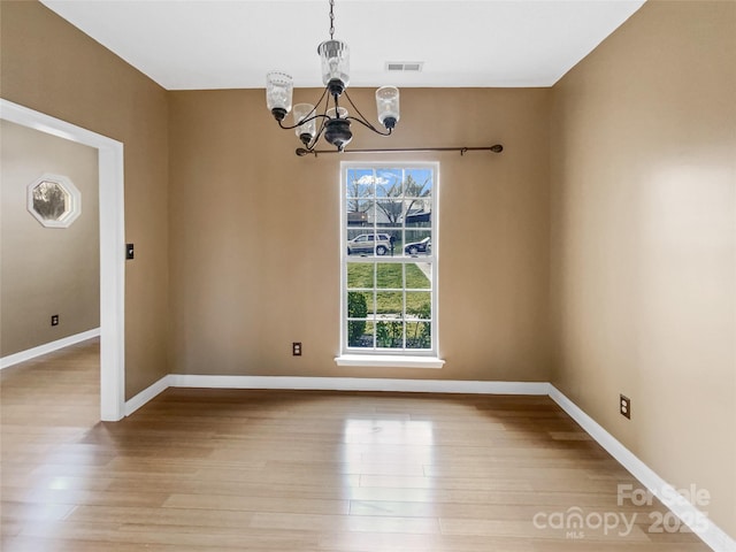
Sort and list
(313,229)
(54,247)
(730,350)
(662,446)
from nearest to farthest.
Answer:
1. (730,350)
2. (662,446)
3. (313,229)
4. (54,247)

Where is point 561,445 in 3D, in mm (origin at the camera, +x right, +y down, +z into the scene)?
(1290, 1129, 2490)

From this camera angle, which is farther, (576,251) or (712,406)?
(576,251)

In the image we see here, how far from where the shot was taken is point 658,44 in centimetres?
200

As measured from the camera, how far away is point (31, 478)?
6.90ft

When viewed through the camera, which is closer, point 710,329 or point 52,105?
point 710,329

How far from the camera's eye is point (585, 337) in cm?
275

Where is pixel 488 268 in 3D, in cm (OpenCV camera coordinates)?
(106, -7, 330)

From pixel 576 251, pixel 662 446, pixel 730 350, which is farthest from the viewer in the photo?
pixel 576 251

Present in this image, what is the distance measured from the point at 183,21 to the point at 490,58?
2091 mm

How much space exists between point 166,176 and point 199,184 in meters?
0.30

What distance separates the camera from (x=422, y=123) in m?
3.25

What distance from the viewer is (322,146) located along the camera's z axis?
3307 mm

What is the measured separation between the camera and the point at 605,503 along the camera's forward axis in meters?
1.93

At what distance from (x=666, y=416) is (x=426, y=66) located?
275 cm

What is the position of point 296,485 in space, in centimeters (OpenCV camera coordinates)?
(-40, 115, 206)

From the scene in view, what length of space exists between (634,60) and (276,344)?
10.8 ft

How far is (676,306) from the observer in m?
1.89

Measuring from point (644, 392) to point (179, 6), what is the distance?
11.4ft

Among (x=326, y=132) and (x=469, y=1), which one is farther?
(x=469, y=1)

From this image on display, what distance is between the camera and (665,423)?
197 cm

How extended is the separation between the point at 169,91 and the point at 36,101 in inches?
56.0

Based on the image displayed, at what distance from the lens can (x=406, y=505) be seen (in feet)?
6.26
